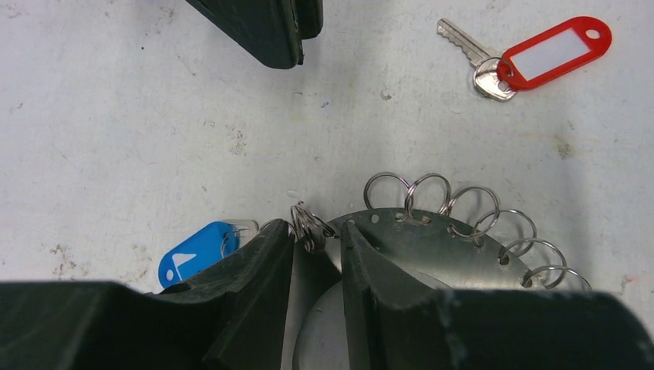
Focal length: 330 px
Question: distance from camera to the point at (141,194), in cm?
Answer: 18.9

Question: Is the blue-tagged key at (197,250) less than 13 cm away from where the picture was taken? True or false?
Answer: false

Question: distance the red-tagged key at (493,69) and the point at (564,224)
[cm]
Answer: 7.5

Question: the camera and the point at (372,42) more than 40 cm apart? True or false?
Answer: false

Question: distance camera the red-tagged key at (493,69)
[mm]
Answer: 154

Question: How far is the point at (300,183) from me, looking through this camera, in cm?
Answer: 16.8

